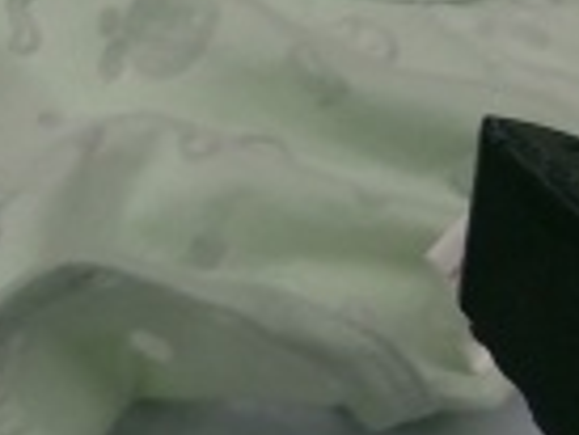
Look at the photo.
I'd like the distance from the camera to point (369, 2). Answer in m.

0.245 meters

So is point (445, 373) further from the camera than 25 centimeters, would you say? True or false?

false

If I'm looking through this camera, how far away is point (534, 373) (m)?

0.096 meters

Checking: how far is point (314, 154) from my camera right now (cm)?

20.8 centimeters

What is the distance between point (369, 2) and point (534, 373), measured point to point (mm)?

166 millimeters

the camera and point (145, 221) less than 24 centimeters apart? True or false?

true

